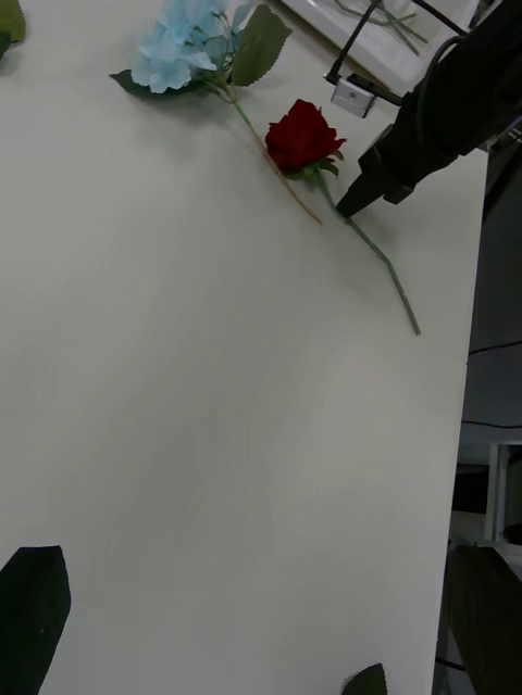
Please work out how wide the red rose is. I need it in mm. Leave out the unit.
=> 70
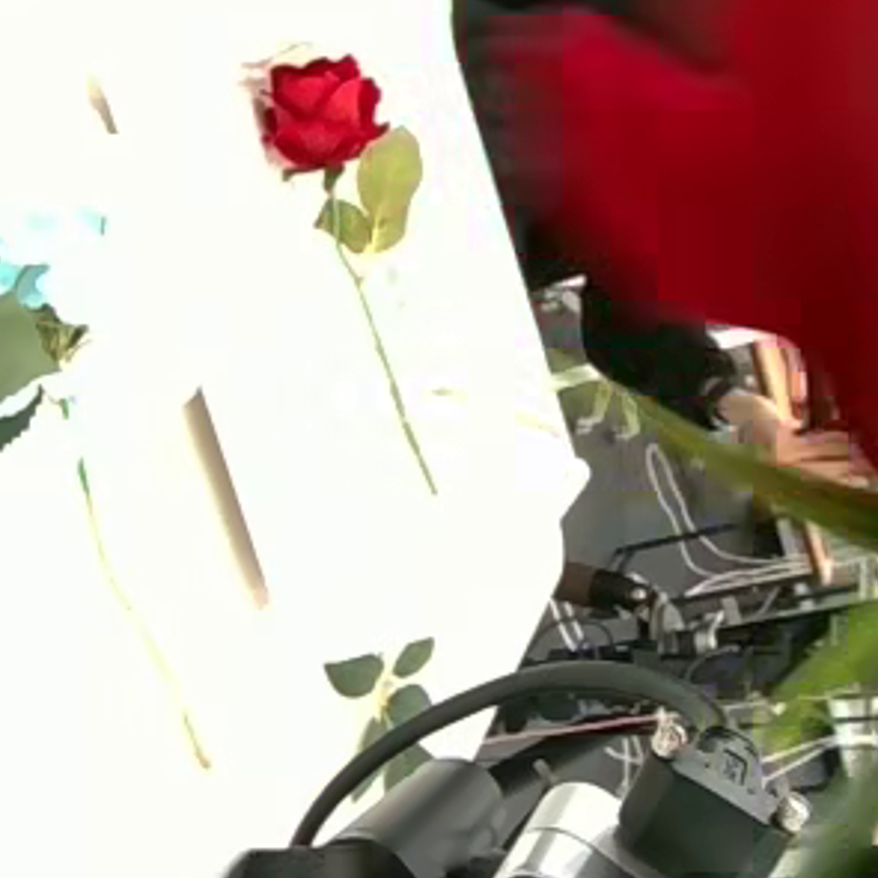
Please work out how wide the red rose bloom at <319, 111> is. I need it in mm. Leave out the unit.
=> 75
